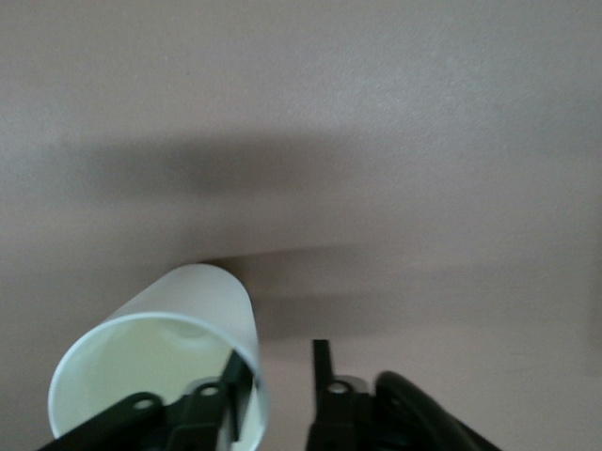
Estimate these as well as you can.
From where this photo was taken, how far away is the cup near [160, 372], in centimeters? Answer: Approx. 18.0 cm
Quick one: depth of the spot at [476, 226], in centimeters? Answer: Approx. 19.2 cm
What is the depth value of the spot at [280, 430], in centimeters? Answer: Approx. 22.6 cm
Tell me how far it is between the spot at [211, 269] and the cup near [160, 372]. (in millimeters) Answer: Approx. 57 mm
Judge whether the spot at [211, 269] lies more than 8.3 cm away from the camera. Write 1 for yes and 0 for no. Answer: 1
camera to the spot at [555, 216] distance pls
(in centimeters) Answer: Approx. 19.0 cm
